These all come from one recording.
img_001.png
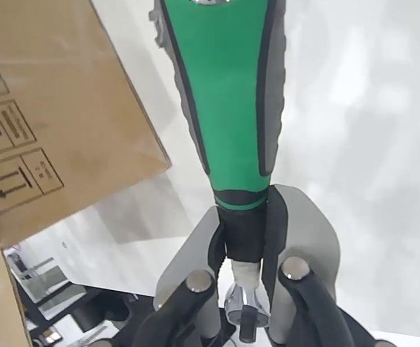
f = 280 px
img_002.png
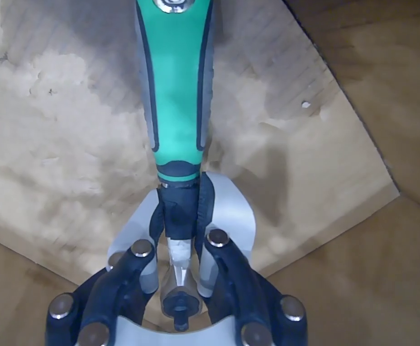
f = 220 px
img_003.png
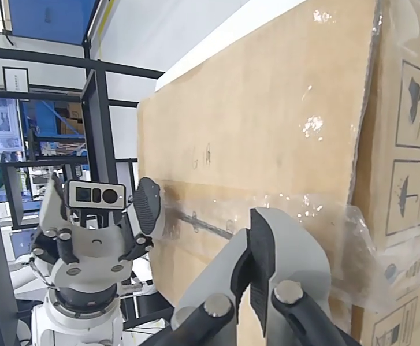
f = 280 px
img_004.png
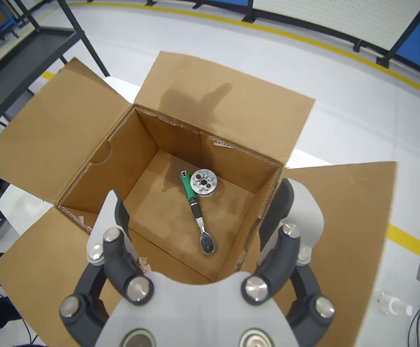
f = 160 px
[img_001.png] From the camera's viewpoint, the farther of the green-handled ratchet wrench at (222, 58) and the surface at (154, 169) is the surface at (154, 169).
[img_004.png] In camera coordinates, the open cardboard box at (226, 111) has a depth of twenty-seven centimetres.
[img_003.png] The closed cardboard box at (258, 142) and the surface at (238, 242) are eight centimetres apart.
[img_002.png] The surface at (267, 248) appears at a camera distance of fifteen centimetres.
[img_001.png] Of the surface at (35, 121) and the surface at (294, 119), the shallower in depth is the surface at (294, 119).
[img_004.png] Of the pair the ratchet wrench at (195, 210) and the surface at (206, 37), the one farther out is the surface at (206, 37).
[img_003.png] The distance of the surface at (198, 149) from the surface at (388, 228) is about sixteen centimetres.
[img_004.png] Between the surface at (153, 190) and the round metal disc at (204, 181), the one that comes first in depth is the round metal disc at (204, 181).
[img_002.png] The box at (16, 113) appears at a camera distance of ten centimetres.
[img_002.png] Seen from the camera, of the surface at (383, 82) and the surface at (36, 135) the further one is the surface at (36, 135).
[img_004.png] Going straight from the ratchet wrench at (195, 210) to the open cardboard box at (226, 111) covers twenty-two centimetres.
